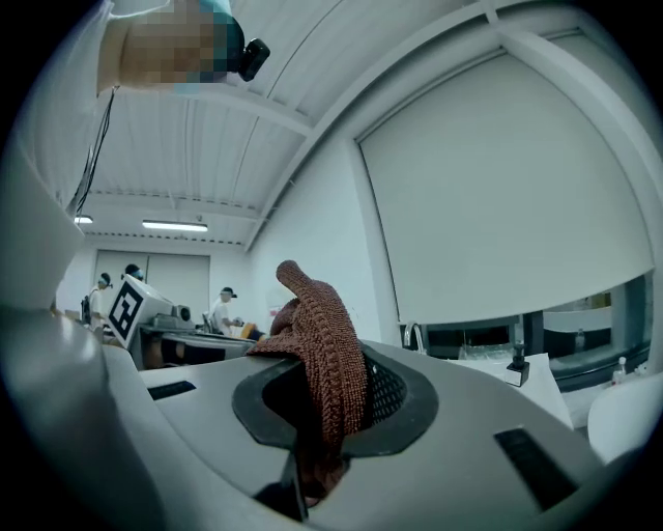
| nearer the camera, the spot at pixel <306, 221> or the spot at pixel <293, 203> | the spot at pixel <306, 221> |
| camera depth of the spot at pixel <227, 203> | 223 centimetres |
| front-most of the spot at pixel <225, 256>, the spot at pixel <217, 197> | the spot at pixel <217, 197> |
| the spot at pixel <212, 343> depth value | 12 centimetres |
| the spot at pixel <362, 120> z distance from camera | 106 centimetres |
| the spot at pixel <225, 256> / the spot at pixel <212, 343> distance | 427 centimetres |
